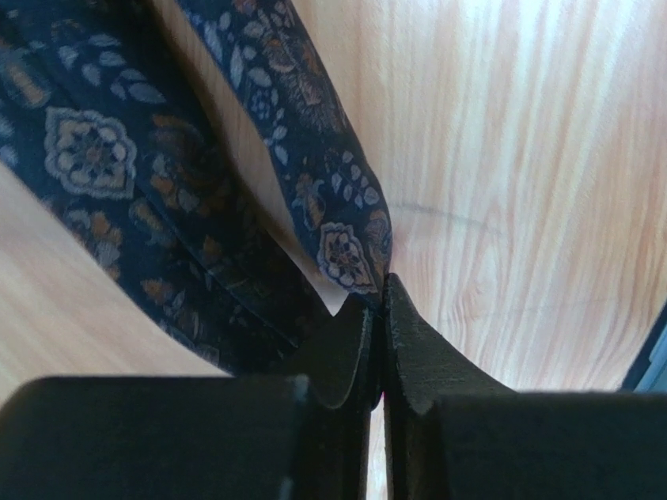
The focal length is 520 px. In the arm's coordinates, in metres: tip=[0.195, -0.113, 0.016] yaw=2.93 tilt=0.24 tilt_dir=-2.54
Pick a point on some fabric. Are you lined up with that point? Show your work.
Fabric: at (12, 18)
Spot straight below the gripper: (374, 256)
Offset right in the picture ≈ -0.070 m
Offset up in the picture ≈ 0.078 m
Picture right, in the arm's axes = (cos(yaw), sin(yaw)) = (cos(2.93), sin(2.93)) = (-0.978, 0.210)
Picture up, in the arm's axes = (-sin(yaw), cos(yaw)) = (-0.210, -0.978)
Move = offset right × picture right + offset up × picture up = -0.070 × (-0.978, 0.210) + 0.078 × (-0.210, -0.978) = (0.052, -0.091) m
Goal = tip + move = (0.195, -0.113) + (0.052, -0.091) = (0.247, -0.204) m
Length of the move = √(0.052² + (-0.091)²) = 0.105 m
Lined up (within 0.02 m)? 0.105 ≥ 0.02, so no
